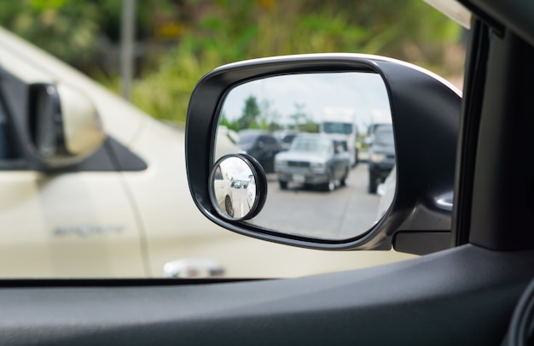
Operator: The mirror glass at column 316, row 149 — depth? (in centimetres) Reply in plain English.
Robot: The depth is 86.8 centimetres.
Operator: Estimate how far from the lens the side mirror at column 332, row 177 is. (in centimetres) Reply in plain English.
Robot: The camera is 86.0 centimetres from the side mirror at column 332, row 177.
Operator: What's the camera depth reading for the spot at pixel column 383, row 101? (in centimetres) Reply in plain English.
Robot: About 81.8 centimetres from the camera.
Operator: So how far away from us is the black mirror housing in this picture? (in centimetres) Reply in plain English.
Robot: Roughly 79.5 centimetres from the viewpoint.
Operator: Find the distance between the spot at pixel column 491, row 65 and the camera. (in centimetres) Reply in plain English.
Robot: The camera is 76.3 centimetres from the spot at pixel column 491, row 65.
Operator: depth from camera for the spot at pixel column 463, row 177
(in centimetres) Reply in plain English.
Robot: Roughly 79.1 centimetres from the viewpoint.
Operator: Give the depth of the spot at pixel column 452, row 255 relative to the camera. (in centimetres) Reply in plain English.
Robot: The spot at pixel column 452, row 255 sits about 81.1 centimetres away.
